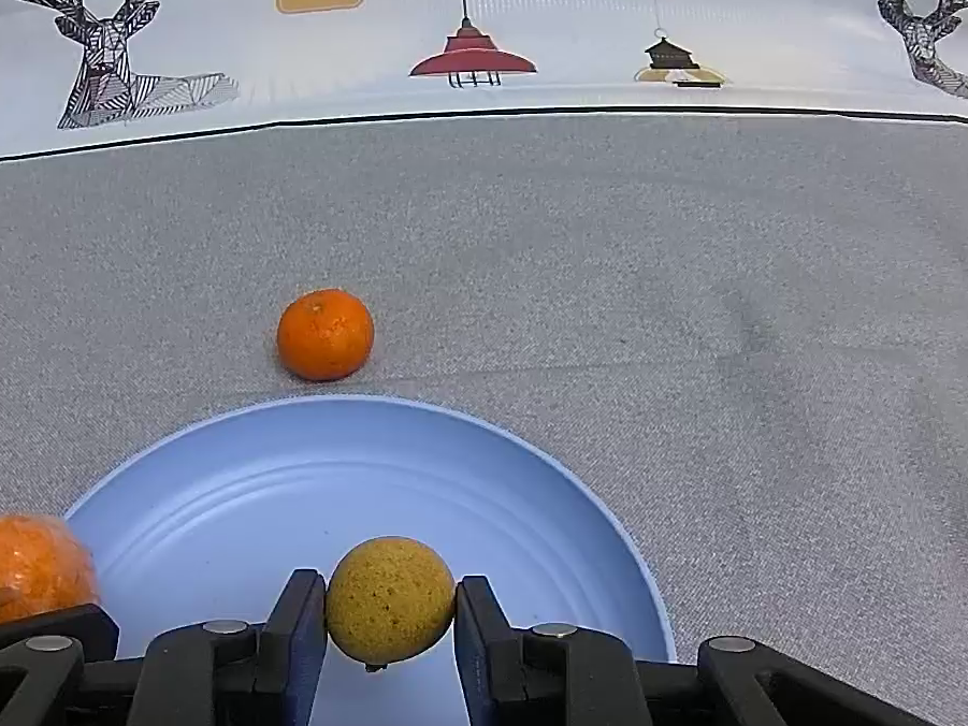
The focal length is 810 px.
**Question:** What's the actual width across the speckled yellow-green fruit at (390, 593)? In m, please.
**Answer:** Probably around 0.024m.

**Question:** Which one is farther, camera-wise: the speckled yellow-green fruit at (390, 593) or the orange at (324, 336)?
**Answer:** The orange, it's more distant.

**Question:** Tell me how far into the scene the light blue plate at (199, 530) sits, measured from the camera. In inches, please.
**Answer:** Close to 10.5in.

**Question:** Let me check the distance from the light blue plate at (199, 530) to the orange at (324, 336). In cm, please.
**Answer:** roughly 9.0cm

